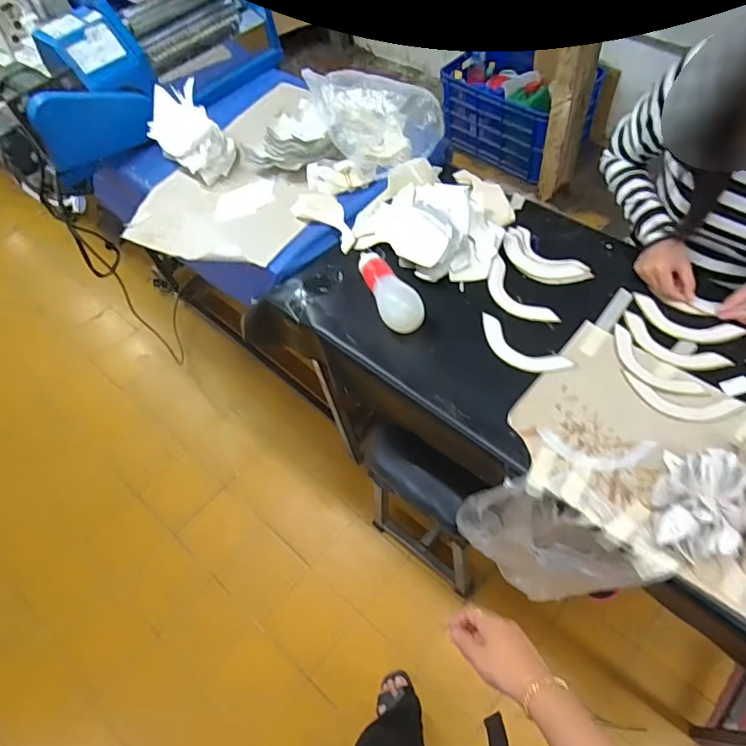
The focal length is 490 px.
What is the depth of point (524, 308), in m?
0.858
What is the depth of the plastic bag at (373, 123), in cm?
98.8
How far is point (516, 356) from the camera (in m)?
0.805
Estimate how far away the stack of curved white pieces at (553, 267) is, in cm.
89.4
